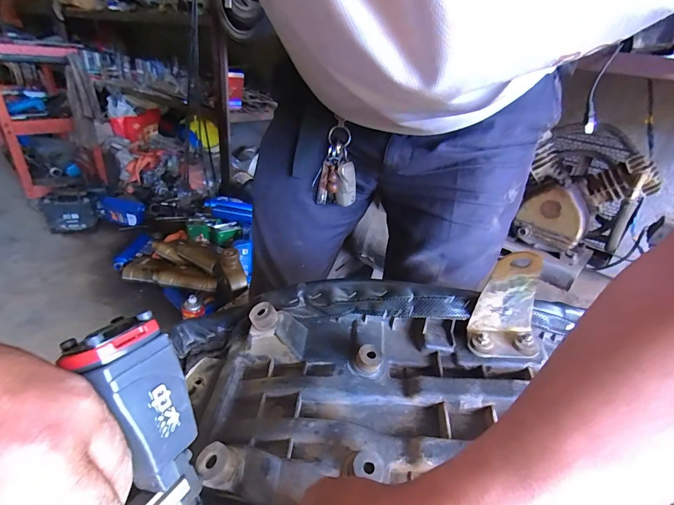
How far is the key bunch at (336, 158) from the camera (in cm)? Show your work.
Edge pixels: (338, 118), (338, 205)
True span: about 12.8 cm
Span in pixels = 205 - 118 = 87 px
Focal length: about 350 px
Depth = focal length * true span / span in pixels = 350 * 12.8 / 87 = 51.5 cm
